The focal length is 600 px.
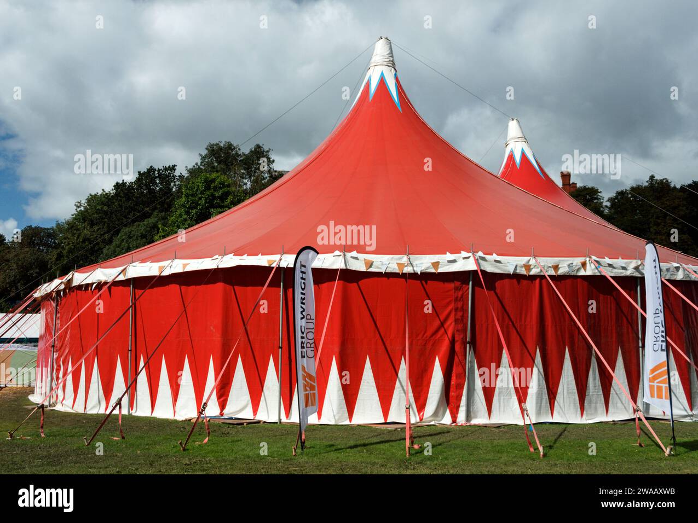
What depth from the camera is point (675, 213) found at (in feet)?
99.4

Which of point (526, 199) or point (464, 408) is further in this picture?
point (526, 199)

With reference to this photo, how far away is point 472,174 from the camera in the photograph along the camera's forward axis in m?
11.3

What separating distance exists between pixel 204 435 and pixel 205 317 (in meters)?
2.09

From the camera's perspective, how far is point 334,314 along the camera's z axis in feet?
27.2

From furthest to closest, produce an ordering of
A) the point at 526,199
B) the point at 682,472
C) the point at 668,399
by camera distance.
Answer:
the point at 526,199
the point at 668,399
the point at 682,472

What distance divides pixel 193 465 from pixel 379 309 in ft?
11.5

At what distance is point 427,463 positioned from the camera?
18.7 ft

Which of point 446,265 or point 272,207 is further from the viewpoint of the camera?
point 272,207

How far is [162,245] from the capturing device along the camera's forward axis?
1074 centimetres

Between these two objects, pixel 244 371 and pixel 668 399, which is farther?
pixel 244 371

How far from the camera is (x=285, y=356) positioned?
27.6ft

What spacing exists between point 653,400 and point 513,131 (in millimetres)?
12607

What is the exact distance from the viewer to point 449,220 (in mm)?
9272

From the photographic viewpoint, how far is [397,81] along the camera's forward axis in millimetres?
12356

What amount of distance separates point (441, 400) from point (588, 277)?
2775mm

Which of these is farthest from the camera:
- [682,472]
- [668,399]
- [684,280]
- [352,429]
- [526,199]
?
[526,199]

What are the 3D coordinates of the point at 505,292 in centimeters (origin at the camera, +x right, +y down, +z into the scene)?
(218, 43, 837)

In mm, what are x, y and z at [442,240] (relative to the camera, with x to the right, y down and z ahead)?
(1340, -302, 8615)

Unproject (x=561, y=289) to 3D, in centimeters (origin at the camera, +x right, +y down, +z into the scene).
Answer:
(301, 39, 851)

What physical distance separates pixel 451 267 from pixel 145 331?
4777mm

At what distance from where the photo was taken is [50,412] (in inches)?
393

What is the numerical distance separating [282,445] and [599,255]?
17.3 ft
